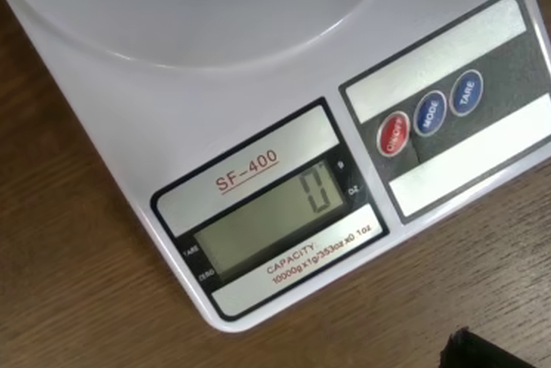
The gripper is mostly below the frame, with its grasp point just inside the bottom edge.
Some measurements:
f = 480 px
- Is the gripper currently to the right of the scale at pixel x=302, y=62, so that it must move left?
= no
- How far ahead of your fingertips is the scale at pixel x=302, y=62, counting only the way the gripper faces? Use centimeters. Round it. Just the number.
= 9
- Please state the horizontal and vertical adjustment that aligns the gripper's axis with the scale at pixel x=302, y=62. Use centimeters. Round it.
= right 3 and up 4
